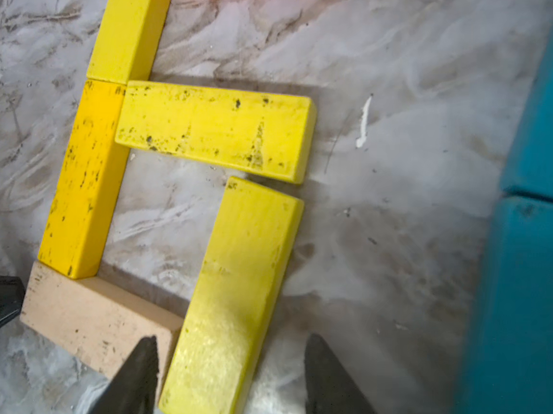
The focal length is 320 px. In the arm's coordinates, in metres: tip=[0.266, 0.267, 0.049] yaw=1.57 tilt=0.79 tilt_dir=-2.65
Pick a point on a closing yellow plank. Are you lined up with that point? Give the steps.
Closing yellow plank: pixel (236, 298)
Going straight down, the gripper lands at: (259, 336)
Gap right in the image ≈ -0.008 m
Gap up in the image ≈ 0.011 m
Image right, in the arm's axes = (cos(yaw), sin(yaw)) = (cos(1.57), sin(1.57)) = (0.001, 1.000)
Image up, in the arm's axes = (-sin(yaw), cos(yaw)) = (-1.000, 0.001)
Move = gap right × image right + gap up × image up = -0.008 × (0.001, 1.000) + 0.011 × (-1.000, 0.001) = (-0.011, -0.008) m
Goal = tip + move = (0.266, 0.267) + (-0.011, -0.008) = (0.255, 0.259) m
Length of the move = √((-0.011)² + (-0.008)²) = 0.014 m
Lined up (within 0.02 m)? 0.014 < 0.02, so yes
